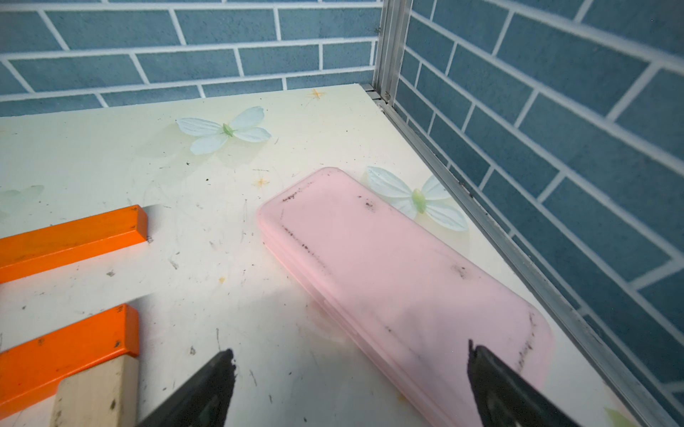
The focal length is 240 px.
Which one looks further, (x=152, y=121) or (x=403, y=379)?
(x=152, y=121)

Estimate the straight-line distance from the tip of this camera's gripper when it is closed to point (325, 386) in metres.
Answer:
0.065

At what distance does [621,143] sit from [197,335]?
0.320 meters

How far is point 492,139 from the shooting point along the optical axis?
0.889 feet

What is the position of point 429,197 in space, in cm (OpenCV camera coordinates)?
(9.0, -2.3, 25.5)

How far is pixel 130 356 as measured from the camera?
0.450 feet

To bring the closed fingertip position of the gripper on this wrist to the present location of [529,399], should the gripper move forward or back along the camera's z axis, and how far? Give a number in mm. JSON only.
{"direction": "back", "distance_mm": 29}

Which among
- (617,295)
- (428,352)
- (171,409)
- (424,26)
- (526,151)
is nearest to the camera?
(171,409)

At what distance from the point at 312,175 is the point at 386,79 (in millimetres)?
285

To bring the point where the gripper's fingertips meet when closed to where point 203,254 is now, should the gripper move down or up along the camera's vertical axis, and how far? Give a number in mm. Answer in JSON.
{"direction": "up", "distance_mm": 25}

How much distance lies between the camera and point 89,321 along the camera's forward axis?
0.143m

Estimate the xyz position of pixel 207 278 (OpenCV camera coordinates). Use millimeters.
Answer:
(-102, 41, 180)

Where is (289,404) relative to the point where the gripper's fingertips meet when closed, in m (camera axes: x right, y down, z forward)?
(-0.032, 0.047, 0.042)

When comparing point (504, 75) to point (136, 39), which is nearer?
point (504, 75)

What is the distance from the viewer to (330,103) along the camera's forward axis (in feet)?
1.216

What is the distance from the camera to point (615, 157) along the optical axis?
0.179m

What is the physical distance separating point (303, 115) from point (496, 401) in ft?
1.125

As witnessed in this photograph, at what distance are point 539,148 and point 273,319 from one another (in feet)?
0.892

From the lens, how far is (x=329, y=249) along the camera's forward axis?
16.6 centimetres

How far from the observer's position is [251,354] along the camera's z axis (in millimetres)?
151

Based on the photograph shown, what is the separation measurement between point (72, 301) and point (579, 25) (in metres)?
0.409

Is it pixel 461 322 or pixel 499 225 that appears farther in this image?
pixel 499 225

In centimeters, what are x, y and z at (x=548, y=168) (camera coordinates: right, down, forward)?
(19.0, -4.5, 22.4)

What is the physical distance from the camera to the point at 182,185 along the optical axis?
0.238m

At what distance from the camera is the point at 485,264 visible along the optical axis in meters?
0.208

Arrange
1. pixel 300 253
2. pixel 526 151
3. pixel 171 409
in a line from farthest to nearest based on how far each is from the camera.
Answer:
pixel 526 151, pixel 300 253, pixel 171 409

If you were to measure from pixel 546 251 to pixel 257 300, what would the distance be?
277 millimetres
